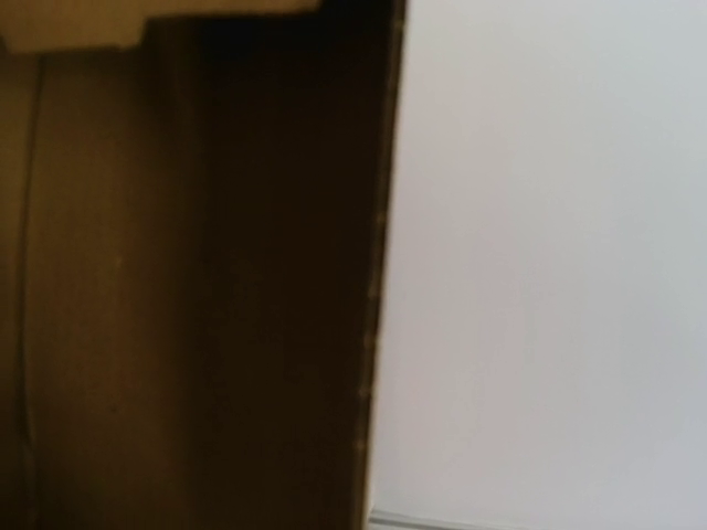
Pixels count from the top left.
The range from the camera to pixel column 466, row 245 is 52.7 centimetres.
Looking at pixel column 664, row 309 and pixel column 612, row 505, the camera sits closer to pixel column 664, row 309.
The distance between the lens and pixel column 517, row 85 is 46.4 centimetres.
From where the picture was taken, pixel column 419, row 394 is about 60.0 centimetres away.
Between pixel column 698, row 161 and pixel column 517, row 85, the distance is 17.6 centimetres.
Measured point to point, pixel column 664, row 309 and pixel column 466, row 245 are 20.4 centimetres apart.
The camera is separated from pixel column 698, row 161 by 44.5 centimetres.
